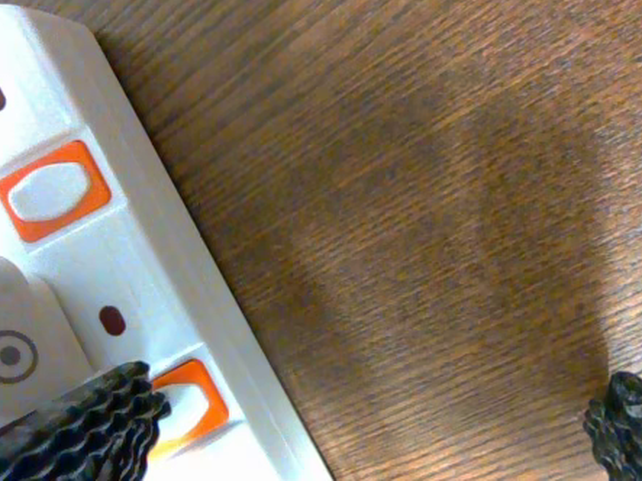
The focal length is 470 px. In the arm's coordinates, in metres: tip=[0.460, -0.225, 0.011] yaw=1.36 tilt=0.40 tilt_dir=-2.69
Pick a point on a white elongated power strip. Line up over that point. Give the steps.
White elongated power strip: at (26, 105)
Going straight down, the gripper lands at: (399, 358)
Gap right in the image ≈ -0.078 m
Gap up in the image ≈ 0.058 m
Image right, in the arm's axes = (cos(yaw), sin(yaw)) = (cos(1.36), sin(1.36)) = (0.209, 0.978)
Image up, in the arm's axes = (-sin(yaw), cos(yaw)) = (-0.978, 0.209)
Move = gap right × image right + gap up × image up = -0.078 × (0.209, 0.978) + 0.058 × (-0.978, 0.209) = (-0.073, -0.064) m
New position = tip + move = (0.460, -0.225) + (-0.073, -0.064) = (0.387, -0.289) m
Distance to move = √((-0.073)² + (-0.064)²) = 0.097 m
Lined up already (within 0.02 m)? 0.097 ≥ 0.02, so no
